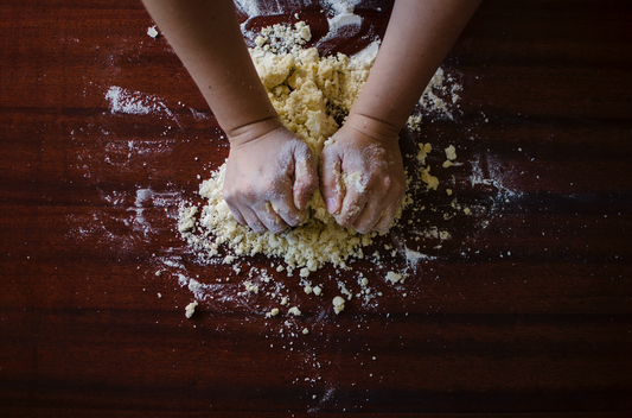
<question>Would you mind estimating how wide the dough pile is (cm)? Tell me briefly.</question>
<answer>Around 23.0 centimetres across.</answer>
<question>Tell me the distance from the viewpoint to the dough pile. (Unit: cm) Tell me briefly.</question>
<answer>Looks like 43.6 centimetres.</answer>
